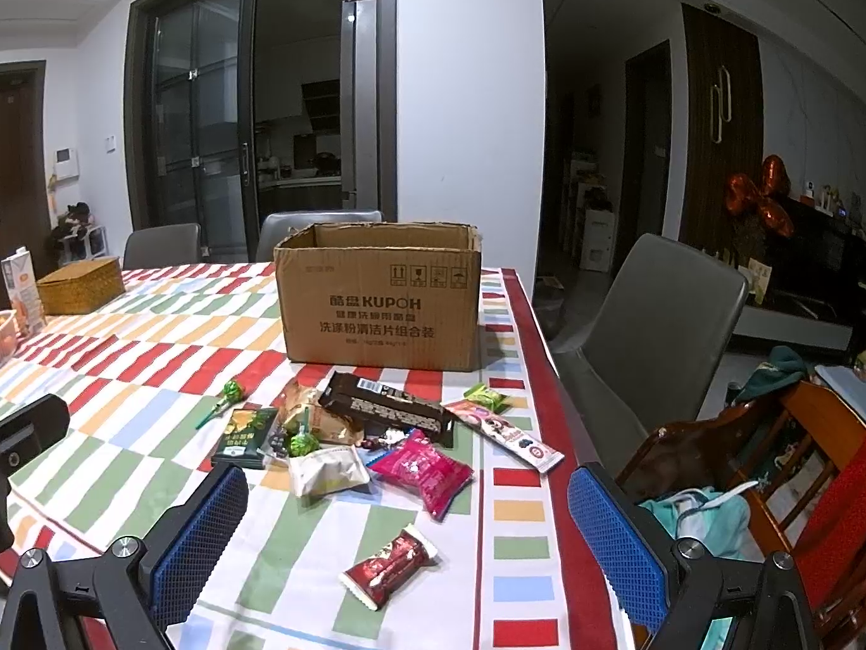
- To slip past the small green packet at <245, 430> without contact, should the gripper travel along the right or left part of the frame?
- right
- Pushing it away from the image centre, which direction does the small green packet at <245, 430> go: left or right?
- left
